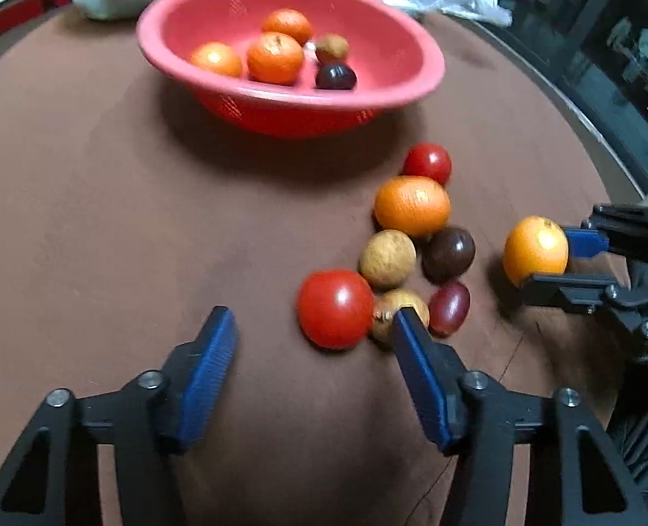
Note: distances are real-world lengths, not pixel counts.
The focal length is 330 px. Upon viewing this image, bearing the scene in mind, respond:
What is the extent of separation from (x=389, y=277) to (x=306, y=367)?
5.4 cm

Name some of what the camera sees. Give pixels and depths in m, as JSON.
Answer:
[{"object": "orange mandarin", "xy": [411, 206], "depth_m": 0.150}, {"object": "wine-red grape", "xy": [449, 308], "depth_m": 0.147}, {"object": "dark purple-brown plum", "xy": [449, 255], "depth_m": 0.153}]

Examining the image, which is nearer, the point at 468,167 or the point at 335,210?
the point at 335,210

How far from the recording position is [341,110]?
0.433ft

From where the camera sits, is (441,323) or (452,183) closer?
(441,323)

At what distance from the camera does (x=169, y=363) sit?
86 mm

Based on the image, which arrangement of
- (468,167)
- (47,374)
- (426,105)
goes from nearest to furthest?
(47,374), (468,167), (426,105)

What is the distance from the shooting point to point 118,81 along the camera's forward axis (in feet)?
0.61

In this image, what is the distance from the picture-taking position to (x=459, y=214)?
193mm

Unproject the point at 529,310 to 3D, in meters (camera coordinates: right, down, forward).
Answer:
(0.124, 0.032, 0.174)

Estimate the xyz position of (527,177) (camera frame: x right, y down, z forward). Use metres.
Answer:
(0.168, -0.066, 0.231)

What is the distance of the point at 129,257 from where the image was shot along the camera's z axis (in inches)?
5.44

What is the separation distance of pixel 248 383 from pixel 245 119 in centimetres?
13.0

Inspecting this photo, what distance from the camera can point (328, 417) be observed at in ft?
0.42

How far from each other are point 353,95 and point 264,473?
0.534ft

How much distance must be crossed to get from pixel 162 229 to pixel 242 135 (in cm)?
7.6

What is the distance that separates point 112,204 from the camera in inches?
5.78

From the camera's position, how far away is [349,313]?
12.5 cm
